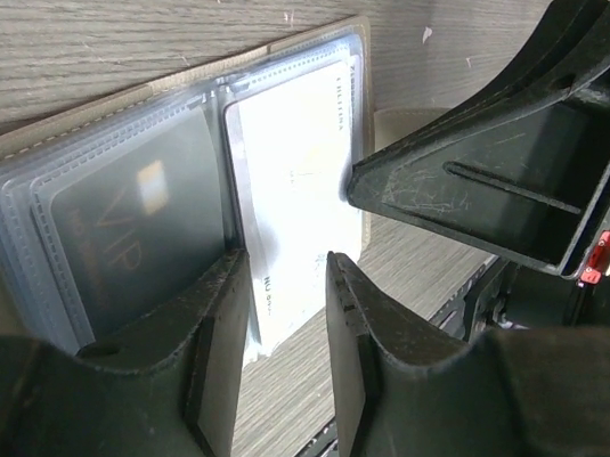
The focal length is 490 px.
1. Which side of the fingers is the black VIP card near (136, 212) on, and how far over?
It comes to 3.5 cm to the left.
